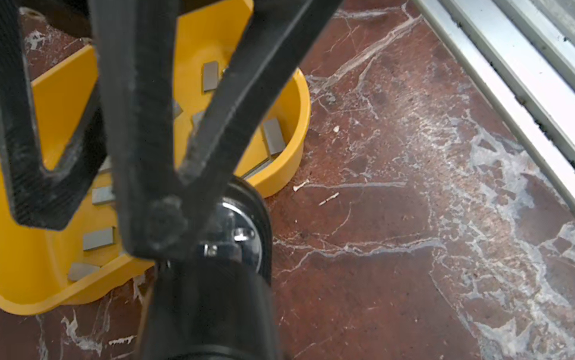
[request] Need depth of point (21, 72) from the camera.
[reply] The estimated depth of point (21, 72) from the camera is 9.2 cm.
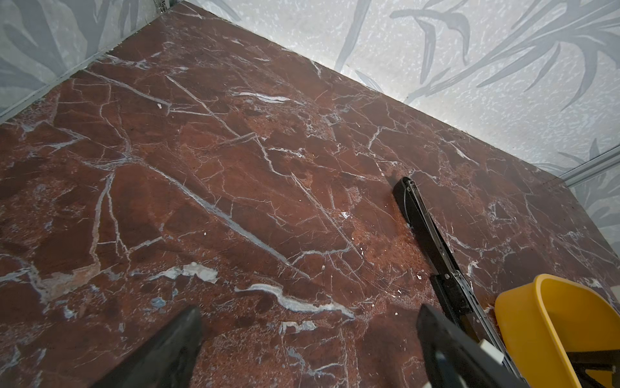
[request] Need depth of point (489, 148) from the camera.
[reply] The estimated depth of point (489, 148) from the camera is 59.2 cm.
